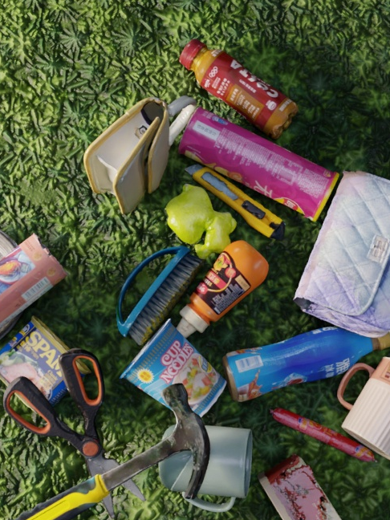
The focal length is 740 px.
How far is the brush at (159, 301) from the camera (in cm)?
96.3
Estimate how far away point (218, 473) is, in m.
0.872
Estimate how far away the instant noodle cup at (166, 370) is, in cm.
93.1
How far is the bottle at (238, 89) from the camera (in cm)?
101.7
